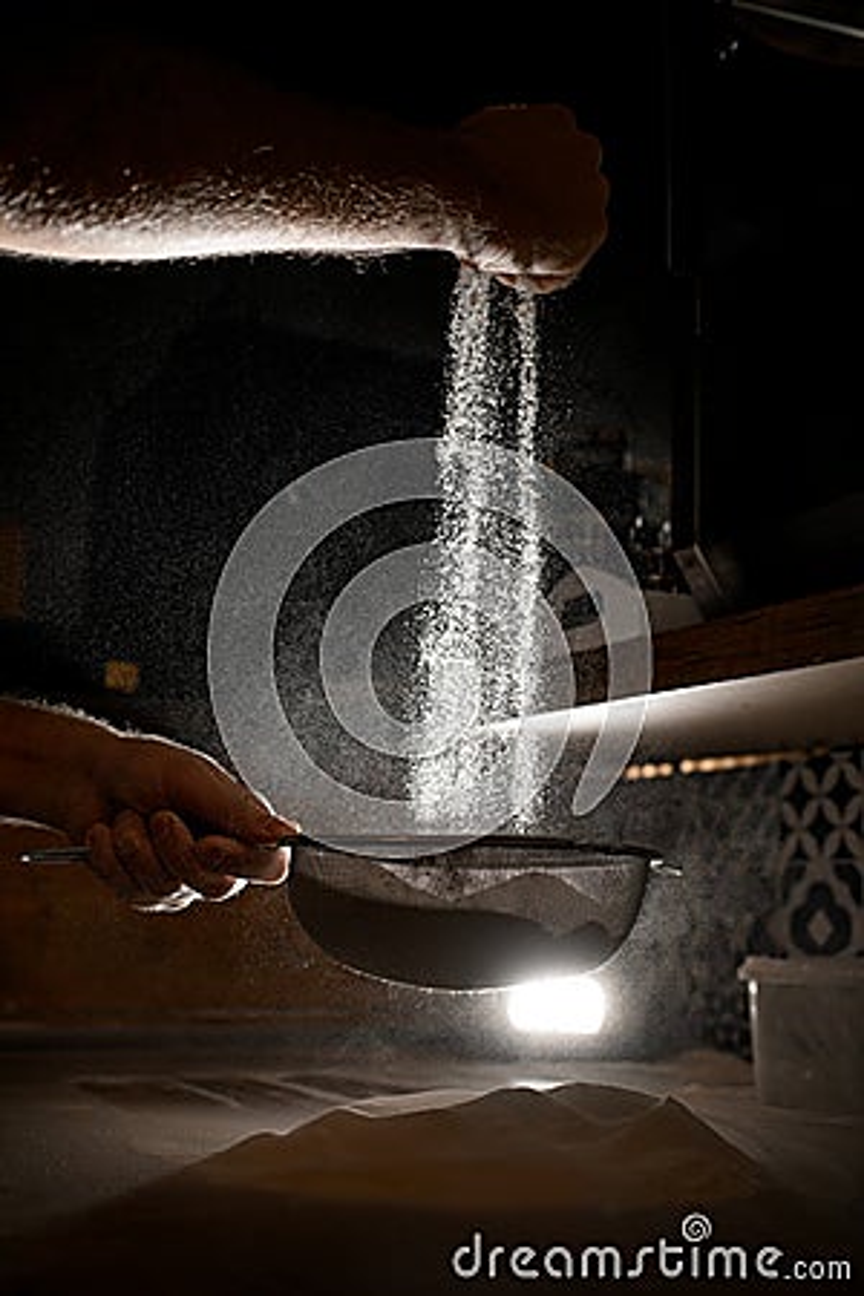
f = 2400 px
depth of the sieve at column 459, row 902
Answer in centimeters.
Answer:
132.0 cm
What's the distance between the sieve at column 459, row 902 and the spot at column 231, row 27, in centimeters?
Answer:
91.1 cm
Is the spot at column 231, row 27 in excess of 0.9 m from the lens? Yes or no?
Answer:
yes
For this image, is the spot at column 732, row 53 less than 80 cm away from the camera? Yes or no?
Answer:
no
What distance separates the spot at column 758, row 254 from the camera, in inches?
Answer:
61.5 in
